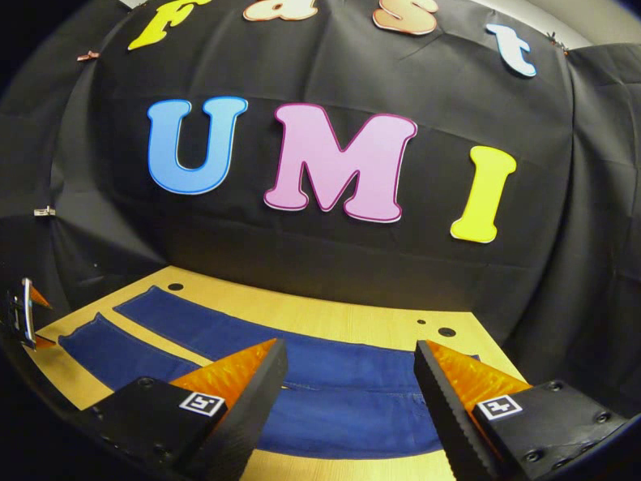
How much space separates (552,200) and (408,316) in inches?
26.74

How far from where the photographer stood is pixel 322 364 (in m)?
0.520

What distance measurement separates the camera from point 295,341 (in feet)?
1.947

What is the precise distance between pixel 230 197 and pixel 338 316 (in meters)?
0.506

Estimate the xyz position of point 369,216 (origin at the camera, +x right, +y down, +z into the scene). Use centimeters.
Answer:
(13.1, -7.3, 67.8)

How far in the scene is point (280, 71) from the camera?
580mm

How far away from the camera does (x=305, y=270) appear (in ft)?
2.566

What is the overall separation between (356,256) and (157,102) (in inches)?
32.87

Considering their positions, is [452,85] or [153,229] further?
[153,229]

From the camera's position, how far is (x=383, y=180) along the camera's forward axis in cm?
63.4

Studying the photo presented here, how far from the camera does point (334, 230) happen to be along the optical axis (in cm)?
71.6

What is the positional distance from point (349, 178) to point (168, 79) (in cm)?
69.1

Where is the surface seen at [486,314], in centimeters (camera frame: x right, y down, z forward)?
(61.0, 32.5, 79.6)

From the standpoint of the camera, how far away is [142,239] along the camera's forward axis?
805 mm

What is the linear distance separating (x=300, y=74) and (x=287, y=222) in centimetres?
48.1

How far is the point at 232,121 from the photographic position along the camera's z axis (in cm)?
63.8

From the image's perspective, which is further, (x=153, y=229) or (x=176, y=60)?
(x=153, y=229)

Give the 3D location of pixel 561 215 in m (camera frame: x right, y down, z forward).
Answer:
(0.856, -0.090, 0.629)

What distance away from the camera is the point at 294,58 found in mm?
560

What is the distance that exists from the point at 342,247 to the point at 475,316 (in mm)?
579
